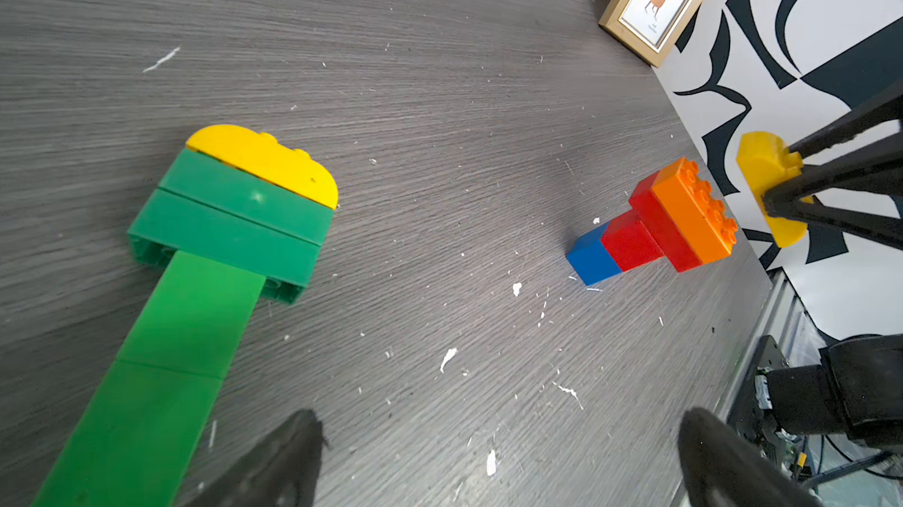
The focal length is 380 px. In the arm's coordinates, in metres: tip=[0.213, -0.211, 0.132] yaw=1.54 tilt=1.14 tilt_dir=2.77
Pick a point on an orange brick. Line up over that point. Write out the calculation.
Orange brick: at (705, 227)
Going straight down, the gripper lands at: (347, 453)
Error right in the image ≈ 0.172 m
Error up in the image ≈ 0.119 m
Image right, in the arm's axes = (cos(yaw), sin(yaw)) = (cos(1.54), sin(1.54)) = (0.031, 1.000)
Image up, in the arm's axes = (-sin(yaw), cos(yaw)) = (-1.000, 0.031)
Move = error right × image right + error up × image up = 0.172 × (0.031, 1.000) + 0.119 × (-1.000, 0.031) = (-0.114, 0.176) m
Goal = tip + move = (0.213, -0.211) + (-0.114, 0.176) = (0.099, -0.035) m
Length of the move = √((-0.114)² + 0.176²) = 0.210 m
Lined up before the move (within 0.02 m)? 0.210 ≥ 0.02, so no
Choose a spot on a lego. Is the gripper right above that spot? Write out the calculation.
Lego: at (627, 239)
Going straight down, the gripper lands at: (347, 453)
Error right in the image ≈ 0.162 m
Error up in the image ≈ 0.131 m
Image right, in the arm's axes = (cos(yaw), sin(yaw)) = (cos(1.54), sin(1.54)) = (0.031, 1.000)
Image up, in the arm's axes = (-sin(yaw), cos(yaw)) = (-1.000, 0.031)
Move = error right × image right + error up × image up = 0.162 × (0.031, 1.000) + 0.131 × (-1.000, 0.031) = (-0.126, 0.166) m
Goal = tip + move = (0.213, -0.211) + (-0.126, 0.166) = (0.087, -0.045) m
Length of the move = √((-0.126)² + 0.166²) = 0.208 m
Lined up (within 0.02 m)? 0.208 ≥ 0.02, so no
